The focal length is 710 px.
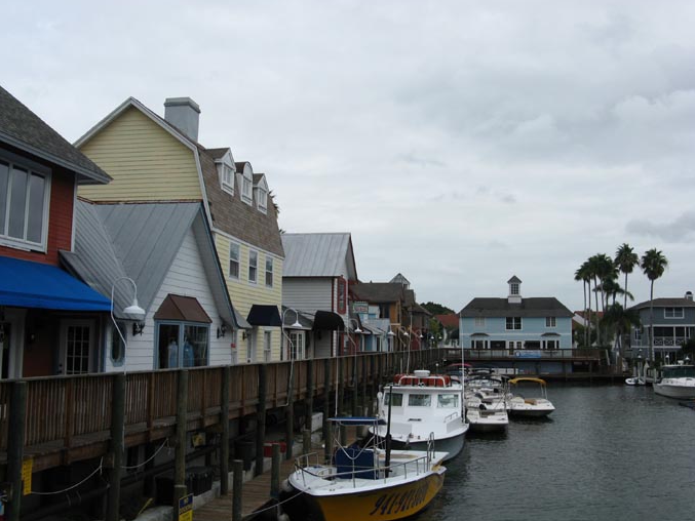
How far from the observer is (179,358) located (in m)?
21.4

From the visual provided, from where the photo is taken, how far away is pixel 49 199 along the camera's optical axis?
55.1 ft

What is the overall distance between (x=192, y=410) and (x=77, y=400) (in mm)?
4691

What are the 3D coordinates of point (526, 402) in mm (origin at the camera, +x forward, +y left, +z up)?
(46778, -11683, -9302)

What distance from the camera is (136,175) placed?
27484 millimetres

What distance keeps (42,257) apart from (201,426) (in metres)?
5.43

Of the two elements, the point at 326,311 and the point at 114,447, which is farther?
the point at 326,311

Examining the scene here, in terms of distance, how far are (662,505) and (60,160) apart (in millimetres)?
20235

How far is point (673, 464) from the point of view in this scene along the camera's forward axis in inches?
1161

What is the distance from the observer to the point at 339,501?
663 inches

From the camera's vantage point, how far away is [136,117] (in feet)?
90.7

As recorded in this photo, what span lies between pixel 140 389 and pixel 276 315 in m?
15.3

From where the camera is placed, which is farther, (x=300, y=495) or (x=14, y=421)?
(x=300, y=495)

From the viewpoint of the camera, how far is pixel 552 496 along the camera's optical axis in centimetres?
2352

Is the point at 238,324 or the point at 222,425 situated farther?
the point at 238,324

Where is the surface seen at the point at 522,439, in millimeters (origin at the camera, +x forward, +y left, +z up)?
(36974, -9018, -9260)

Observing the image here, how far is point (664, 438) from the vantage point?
121ft

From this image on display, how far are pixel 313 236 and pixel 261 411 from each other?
26.9m

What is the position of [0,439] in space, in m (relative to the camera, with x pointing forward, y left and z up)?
(10.59, 5.17, -2.67)

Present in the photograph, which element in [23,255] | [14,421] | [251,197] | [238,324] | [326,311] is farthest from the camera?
[326,311]

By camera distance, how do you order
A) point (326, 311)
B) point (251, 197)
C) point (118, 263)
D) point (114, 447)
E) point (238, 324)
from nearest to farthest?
point (114, 447)
point (118, 263)
point (238, 324)
point (251, 197)
point (326, 311)

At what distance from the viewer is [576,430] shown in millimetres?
40447

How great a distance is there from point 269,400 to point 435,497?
6383mm
